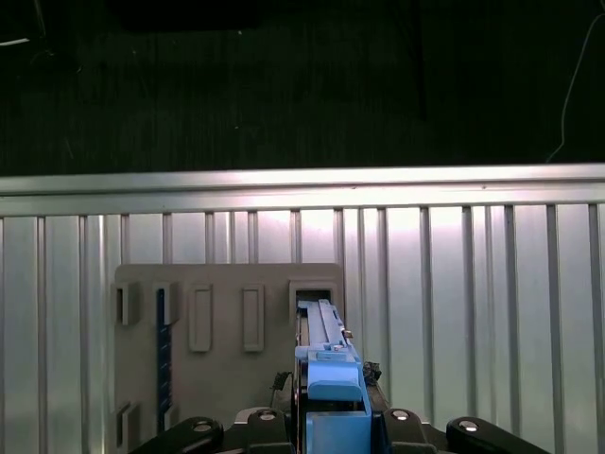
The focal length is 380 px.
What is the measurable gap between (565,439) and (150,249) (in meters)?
0.418

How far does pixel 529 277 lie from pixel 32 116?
1357 mm

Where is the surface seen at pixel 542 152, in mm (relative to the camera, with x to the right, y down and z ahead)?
(739, -244, 1137)

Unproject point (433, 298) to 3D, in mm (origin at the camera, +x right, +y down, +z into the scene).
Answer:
(121, 61, 343)

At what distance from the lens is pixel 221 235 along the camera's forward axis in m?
0.344

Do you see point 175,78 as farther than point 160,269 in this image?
Yes

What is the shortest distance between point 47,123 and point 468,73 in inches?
51.07

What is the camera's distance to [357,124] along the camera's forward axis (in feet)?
3.702

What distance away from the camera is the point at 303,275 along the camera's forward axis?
0.334 m

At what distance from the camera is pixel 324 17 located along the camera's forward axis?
1143 mm

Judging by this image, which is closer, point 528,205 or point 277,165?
point 528,205

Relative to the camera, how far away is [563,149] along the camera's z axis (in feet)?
3.752

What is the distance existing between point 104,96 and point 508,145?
48.84 inches

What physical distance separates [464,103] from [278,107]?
22.40 inches

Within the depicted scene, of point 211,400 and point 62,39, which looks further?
point 62,39

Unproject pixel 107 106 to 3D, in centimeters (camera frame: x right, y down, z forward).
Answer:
(-59.0, -38.4, 113.1)

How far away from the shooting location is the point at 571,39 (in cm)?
116.1

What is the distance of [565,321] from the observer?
0.342 metres

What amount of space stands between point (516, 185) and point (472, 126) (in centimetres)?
89.7

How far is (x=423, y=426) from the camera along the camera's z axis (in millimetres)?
113

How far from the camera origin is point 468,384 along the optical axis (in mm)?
341
